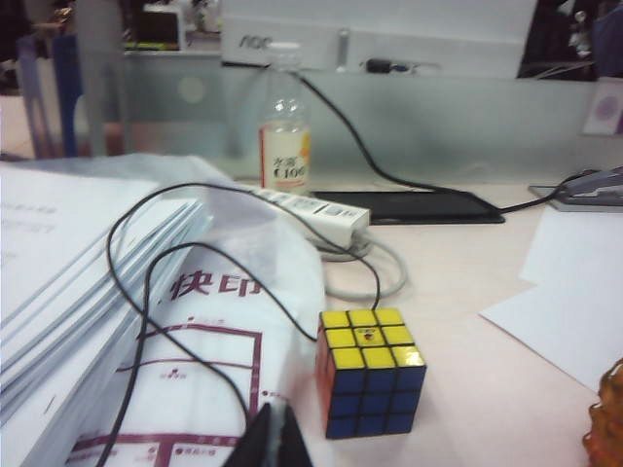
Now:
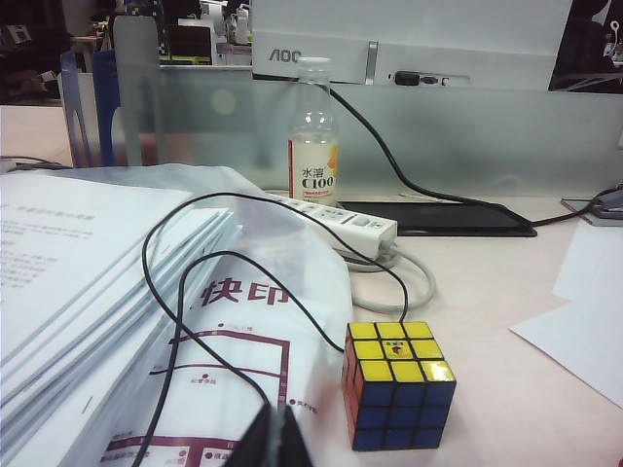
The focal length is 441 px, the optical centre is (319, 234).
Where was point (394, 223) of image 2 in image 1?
[366, 212]
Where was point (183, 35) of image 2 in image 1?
[150, 21]
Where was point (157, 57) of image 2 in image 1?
[122, 44]
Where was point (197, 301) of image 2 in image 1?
[165, 295]
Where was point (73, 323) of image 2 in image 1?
[34, 320]
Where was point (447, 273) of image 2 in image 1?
[419, 261]
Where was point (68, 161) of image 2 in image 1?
[29, 152]
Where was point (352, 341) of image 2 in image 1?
[324, 329]
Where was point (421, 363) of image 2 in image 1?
[393, 349]
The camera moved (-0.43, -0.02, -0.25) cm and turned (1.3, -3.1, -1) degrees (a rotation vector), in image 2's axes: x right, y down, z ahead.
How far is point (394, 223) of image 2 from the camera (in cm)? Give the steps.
In image 1: (366, 212)
Lens distortion: small
With the camera's turn undone = (366, 212) rotated by (-1.3, 3.1, 1) degrees = (391, 223)
Parallax in x = 391 − 394 = -3 px, too small to triangulate
Depth by eye ≈ 49.6 cm
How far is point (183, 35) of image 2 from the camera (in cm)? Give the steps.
In image 1: (150, 21)
Lens distortion: small
With the camera's turn undone = (150, 21) rotated by (-1.3, 3.1, 1) degrees = (182, 34)
Parallax in x = 182 − 183 = -1 px, too small to triangulate
Depth by eye ≈ 80.6 cm
